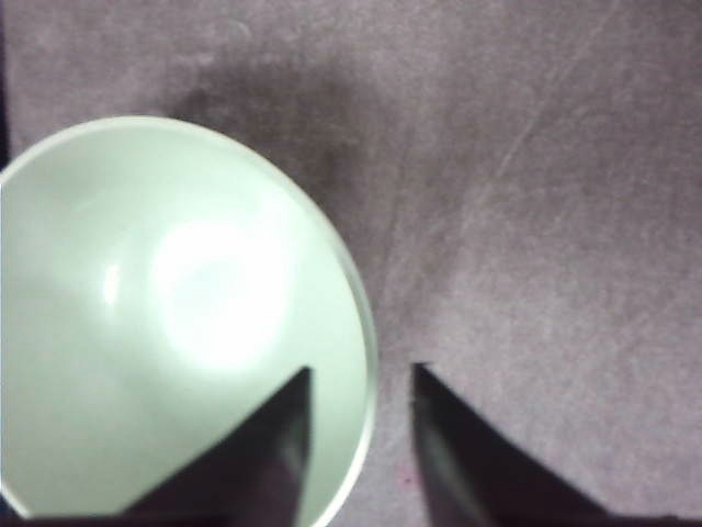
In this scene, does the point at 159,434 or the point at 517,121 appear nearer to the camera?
the point at 517,121

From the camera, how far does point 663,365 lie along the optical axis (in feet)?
0.548

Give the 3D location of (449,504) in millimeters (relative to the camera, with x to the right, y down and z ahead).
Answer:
(16, 43, 89)

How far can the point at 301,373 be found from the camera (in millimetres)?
119

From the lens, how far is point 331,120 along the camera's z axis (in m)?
0.179

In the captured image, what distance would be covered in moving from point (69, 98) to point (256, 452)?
7.03 inches

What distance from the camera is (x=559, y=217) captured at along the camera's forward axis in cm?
16.8

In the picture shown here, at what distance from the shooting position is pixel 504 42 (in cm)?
16.5

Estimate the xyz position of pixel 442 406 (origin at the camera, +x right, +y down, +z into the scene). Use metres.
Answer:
(0.017, 0.029, 0.100)

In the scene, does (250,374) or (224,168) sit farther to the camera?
(250,374)

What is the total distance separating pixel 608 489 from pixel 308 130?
166 mm

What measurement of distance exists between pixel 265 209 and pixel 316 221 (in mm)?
47

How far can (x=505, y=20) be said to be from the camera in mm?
164

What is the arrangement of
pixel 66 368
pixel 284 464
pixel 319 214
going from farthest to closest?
pixel 66 368 → pixel 319 214 → pixel 284 464

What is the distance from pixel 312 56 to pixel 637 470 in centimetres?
18.4

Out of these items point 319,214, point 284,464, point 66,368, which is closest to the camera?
point 284,464

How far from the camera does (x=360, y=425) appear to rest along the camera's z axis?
0.460 feet

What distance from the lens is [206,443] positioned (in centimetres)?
19.4

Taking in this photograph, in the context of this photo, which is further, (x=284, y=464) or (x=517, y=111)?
(x=517, y=111)

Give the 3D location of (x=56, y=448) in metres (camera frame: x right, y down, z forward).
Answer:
(-0.107, 0.065, 0.175)

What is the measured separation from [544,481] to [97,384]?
0.571 ft

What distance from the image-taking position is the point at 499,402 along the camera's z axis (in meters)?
0.179

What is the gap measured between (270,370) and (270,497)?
0.354ft
